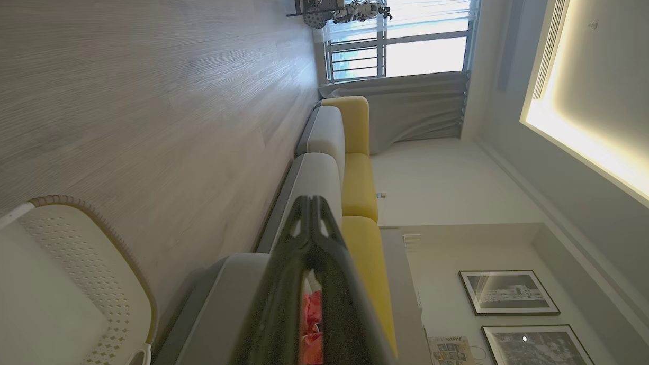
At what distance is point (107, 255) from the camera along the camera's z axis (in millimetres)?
371

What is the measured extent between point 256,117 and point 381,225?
172.0cm

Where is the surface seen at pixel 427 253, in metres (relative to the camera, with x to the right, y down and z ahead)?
(1.032, 0.711, 2.659)

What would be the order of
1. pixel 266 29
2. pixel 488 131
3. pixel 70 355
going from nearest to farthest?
pixel 70 355 < pixel 266 29 < pixel 488 131

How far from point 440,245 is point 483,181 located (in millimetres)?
1045

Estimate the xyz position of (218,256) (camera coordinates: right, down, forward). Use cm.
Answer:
(-37.4, 26.2, 91.2)

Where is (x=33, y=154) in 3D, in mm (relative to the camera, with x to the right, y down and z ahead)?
(-458, -43, 372)

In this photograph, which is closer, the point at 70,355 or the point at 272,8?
the point at 70,355

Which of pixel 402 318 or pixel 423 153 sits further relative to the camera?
pixel 423 153

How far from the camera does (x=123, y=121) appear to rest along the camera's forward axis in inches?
21.25

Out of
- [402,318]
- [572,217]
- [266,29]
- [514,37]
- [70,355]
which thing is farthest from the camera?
[514,37]

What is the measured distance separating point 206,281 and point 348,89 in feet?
11.189

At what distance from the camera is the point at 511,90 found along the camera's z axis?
10.693ft

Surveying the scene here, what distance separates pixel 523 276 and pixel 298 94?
2.622 m

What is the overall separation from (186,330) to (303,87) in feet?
7.746

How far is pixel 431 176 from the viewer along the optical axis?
3.251 metres

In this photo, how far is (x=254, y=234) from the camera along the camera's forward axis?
1.237 metres

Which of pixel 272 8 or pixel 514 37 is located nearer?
pixel 272 8

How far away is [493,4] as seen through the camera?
10.065ft

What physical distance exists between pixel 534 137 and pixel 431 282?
212.0cm

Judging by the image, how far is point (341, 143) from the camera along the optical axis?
236.7 centimetres

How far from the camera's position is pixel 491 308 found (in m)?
2.157

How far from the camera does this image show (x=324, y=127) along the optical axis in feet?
7.592
